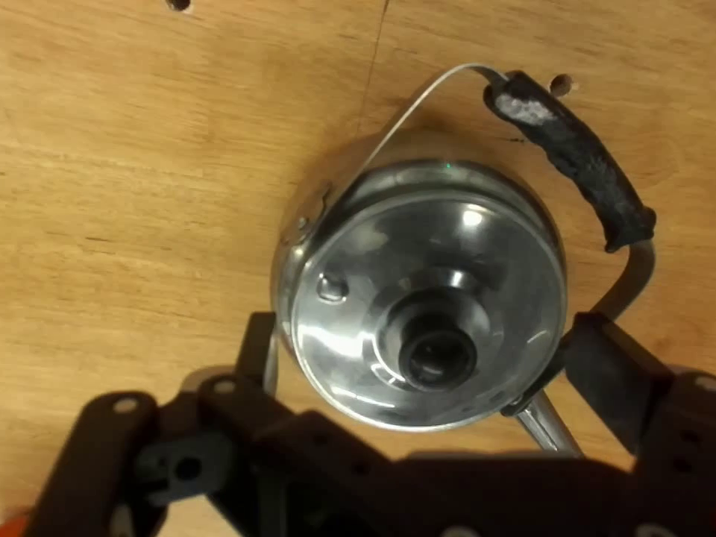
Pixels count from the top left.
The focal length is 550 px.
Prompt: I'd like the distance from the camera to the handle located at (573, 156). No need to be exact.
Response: roughly 0.18 meters

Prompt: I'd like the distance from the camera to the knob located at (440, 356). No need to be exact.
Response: roughly 0.17 meters

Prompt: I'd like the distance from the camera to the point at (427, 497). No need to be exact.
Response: roughly 0.08 meters

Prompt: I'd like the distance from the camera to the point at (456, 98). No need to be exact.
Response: roughly 0.23 meters

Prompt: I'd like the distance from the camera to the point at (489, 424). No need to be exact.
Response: roughly 0.30 meters

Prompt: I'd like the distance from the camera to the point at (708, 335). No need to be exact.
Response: roughly 0.29 meters

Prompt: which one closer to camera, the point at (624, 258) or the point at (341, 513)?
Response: the point at (341, 513)

